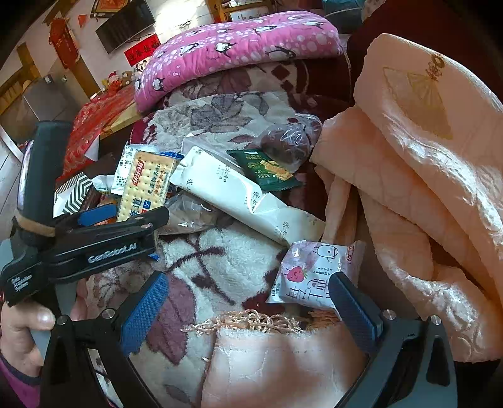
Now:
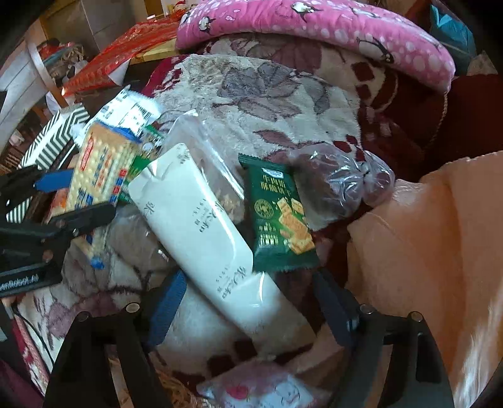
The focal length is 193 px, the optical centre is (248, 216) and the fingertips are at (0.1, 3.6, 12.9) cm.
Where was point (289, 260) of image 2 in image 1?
[282, 184]
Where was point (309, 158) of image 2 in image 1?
[267, 136]
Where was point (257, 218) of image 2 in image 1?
[252, 169]
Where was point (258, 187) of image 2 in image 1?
[245, 158]
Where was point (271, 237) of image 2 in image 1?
[264, 175]
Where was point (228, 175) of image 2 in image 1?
[226, 158]
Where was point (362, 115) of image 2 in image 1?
[292, 101]
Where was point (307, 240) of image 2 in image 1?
[286, 173]
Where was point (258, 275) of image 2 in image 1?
[267, 193]
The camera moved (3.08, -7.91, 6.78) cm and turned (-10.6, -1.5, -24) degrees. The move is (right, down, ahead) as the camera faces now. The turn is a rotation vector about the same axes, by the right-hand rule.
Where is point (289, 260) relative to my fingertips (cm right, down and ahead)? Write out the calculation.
Same point in image 1: (282, 184)
Lens distortion: small
With the camera's turn undone = (282, 184) rotated by (10.6, 1.5, 24) degrees = (307, 165)
Parallax in y = 165 - 260 = -95 px
Pixels from centre = 165 - 216 = -51 px
Depth = (focal length × move down - pixels from centre × move ahead) / parallax = (193 × (-7.91) - (-51) × 6.78) / (-95) = (-1526.63 - (-345.78)) / (-95) = -1180.85 / (-95) = 12.4 cm
Right of the camera ≈ 2.8 cm
Down from the camera ≈ 3.0 cm
Offset = (right, down, depth) - fingertips = (2.8, 3.0, 12.4) - (0.1, 3.6, 12.9) = (2.7, -0.6, -0.5) cm
Between the fingers? maybe
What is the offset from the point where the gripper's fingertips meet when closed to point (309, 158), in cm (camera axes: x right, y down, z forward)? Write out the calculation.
Same point in image 1: (267, 136)
Lens distortion: too large to triangulate
Depth by eye ≈ 15.1 cm
Right of the camera ≈ 5.1 cm
Down from the camera ≈ -4.9 cm
Offset = (right, down, depth) - fingertips = (5.1, -4.9, 15.1) - (0.1, 3.6, 12.9) = (5.0, -8.5, 2.2) cm
Between the fingers? no
